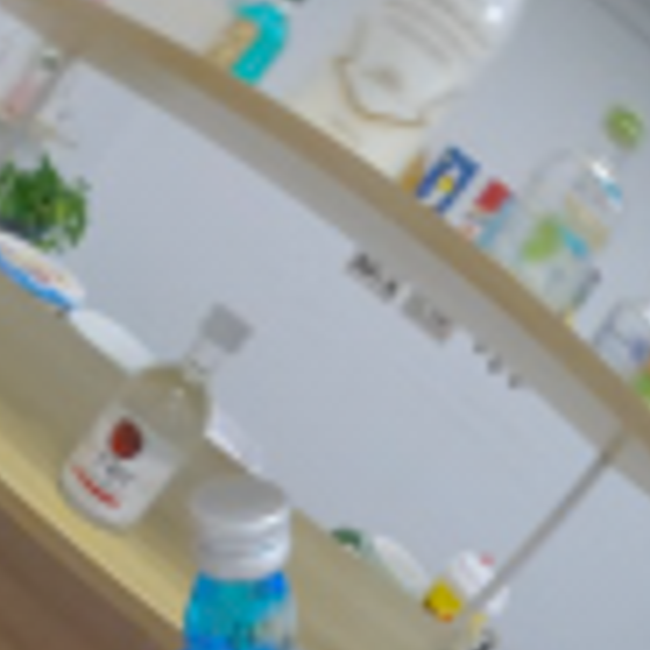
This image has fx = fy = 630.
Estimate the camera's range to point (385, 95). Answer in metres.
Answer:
It's roughly 0.21 m from the lens.
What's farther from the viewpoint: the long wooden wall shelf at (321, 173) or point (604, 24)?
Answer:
Point (604, 24) sits farther back.
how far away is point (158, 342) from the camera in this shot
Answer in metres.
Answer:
Its depth is about 2.11 m.
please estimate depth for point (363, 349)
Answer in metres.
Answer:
Roughly 2.06 m.
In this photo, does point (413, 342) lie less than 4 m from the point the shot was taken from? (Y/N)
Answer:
Y
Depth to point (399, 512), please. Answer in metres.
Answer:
Maybe 2.07 m.
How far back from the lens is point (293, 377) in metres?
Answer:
It's 2.08 m away.
